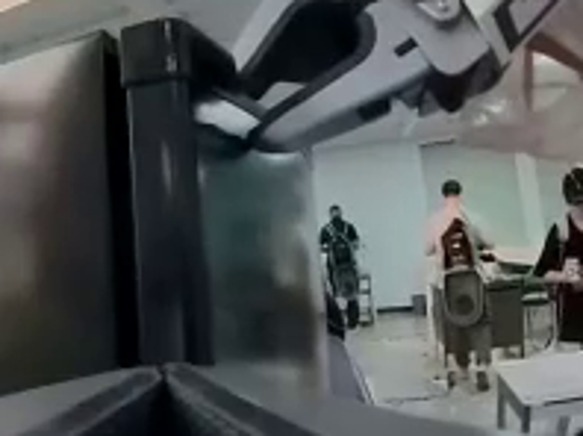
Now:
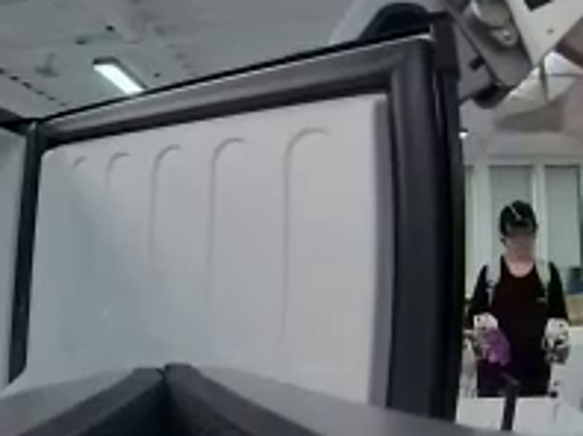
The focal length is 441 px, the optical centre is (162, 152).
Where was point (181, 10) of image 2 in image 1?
[227, 19]
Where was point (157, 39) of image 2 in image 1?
hidden
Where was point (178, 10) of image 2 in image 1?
[224, 20]
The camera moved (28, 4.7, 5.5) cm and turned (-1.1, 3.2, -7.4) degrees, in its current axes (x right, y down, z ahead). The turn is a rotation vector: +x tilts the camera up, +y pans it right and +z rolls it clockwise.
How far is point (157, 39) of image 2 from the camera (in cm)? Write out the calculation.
Same point in image 1: hidden, so can't triangulate
Depth ≈ 339.0 cm
